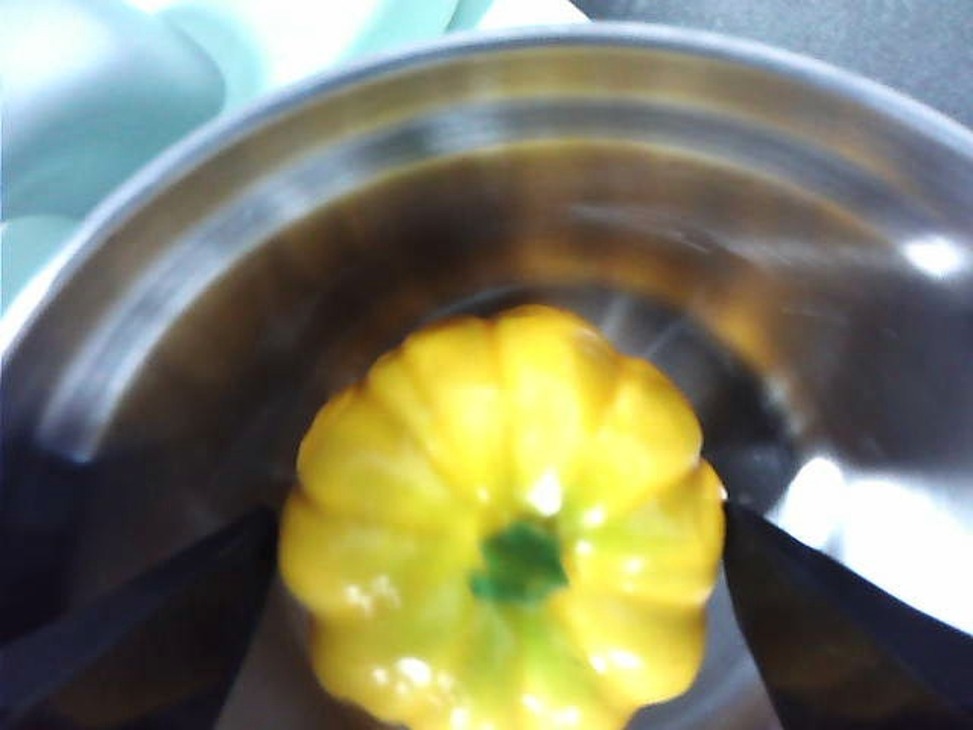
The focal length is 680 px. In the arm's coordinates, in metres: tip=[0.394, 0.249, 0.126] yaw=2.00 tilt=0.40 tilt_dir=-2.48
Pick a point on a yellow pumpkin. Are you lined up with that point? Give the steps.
Yellow pumpkin: at (502, 457)
Going straight down, the gripper lands at: (504, 527)
Error right in the picture ≈ 0.001 m
Error up in the picture ≈ 0.015 m
Picture right, in the arm's axes = (cos(yaw), sin(yaw)) = (cos(2.00), sin(2.00)) = (-0.416, 0.909)
Picture up, in the arm's axes = (-sin(yaw), cos(yaw)) = (-0.909, -0.416)
Move = error right · picture right + error up · picture up = 0.001 · (-0.416, 0.909) + 0.015 · (-0.909, -0.416) = (-0.014, -0.005) m
Target = tip + move = (0.394, 0.249) + (-0.014, -0.005) = (0.380, 0.244) m
Distance to move = √((-0.014)² + (-0.005)²) = 0.015 m
Lined up (within 0.02 m)? 0.015 < 0.02, so yes
